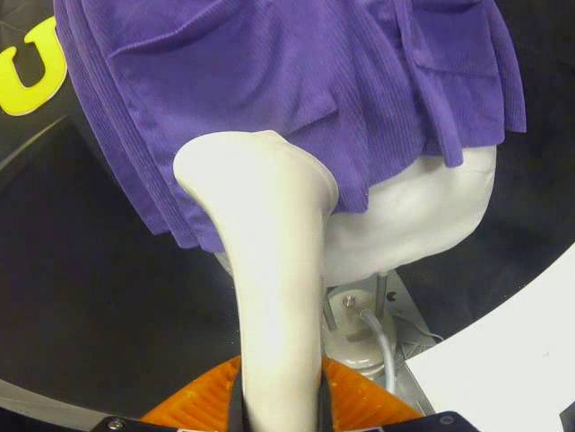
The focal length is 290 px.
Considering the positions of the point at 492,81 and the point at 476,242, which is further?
the point at 476,242

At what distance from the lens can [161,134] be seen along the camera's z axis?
0.198 metres

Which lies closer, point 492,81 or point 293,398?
point 293,398

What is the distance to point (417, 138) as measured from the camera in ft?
0.703

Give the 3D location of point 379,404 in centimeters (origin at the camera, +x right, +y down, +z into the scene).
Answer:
(3.5, 7.9, 8.3)

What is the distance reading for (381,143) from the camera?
21.4 centimetres

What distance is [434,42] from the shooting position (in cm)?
17.8

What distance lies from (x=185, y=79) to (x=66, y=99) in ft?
2.307

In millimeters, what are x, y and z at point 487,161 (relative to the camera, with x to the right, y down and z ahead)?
(206, -68, 248)

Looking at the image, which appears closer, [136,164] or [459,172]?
[136,164]

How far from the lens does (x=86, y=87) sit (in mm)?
180

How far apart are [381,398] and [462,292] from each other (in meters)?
0.909

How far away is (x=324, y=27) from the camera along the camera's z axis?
0.164 meters

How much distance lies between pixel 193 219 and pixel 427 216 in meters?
0.219

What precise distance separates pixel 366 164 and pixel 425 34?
0.141 metres

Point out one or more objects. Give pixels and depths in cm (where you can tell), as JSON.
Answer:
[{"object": "garment steamer", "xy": [274, 286]}, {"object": "hose", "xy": [387, 359]}, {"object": "purple buttoned shirt", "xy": [269, 53], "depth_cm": 18.4}, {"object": "white mannequin torso", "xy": [421, 215], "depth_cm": 26.2}, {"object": "dark angled panel", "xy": [53, 294]}, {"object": "white sheet", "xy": [529, 357]}]

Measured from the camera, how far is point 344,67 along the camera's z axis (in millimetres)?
176

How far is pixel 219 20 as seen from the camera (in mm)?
154
